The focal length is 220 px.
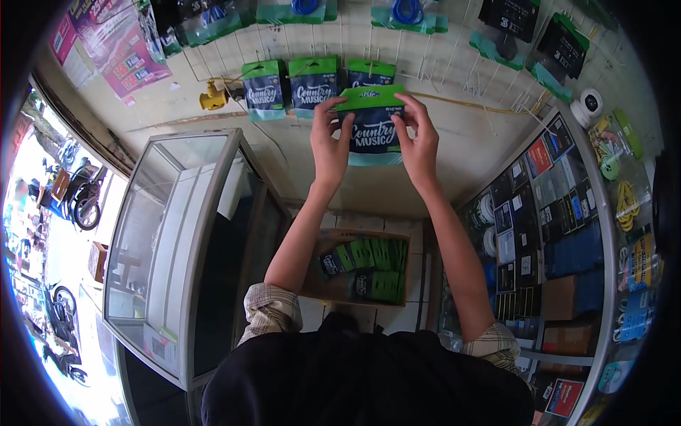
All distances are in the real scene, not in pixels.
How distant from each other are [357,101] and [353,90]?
0.017 meters

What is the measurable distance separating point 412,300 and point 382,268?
0.667m

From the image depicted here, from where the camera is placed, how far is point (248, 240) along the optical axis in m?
0.723

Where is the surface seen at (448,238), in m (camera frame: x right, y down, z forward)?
(0.169, 0.051, 0.301)

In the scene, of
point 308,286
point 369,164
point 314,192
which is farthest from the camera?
point 308,286

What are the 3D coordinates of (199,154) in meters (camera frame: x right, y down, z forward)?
(-0.648, -0.236, 0.848)

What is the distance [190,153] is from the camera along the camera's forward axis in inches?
34.05

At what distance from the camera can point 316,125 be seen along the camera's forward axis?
0.930 feet

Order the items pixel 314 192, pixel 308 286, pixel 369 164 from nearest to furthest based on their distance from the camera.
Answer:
pixel 314 192 < pixel 369 164 < pixel 308 286

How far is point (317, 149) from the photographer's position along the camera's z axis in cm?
29.9

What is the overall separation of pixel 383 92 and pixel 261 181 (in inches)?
25.59

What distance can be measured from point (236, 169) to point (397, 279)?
651 millimetres

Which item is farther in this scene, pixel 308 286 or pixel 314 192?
pixel 308 286

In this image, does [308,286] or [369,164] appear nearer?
[369,164]

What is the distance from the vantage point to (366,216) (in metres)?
1.385

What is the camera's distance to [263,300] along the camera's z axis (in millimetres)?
284

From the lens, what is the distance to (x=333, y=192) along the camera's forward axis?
0.329 meters

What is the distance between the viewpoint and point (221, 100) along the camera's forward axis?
0.508 meters

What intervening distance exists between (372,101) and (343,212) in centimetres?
109.6

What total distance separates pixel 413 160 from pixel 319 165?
0.449 feet

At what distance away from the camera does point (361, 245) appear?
2.520 ft

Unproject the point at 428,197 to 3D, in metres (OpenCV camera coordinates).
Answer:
(0.134, -0.012, 0.304)
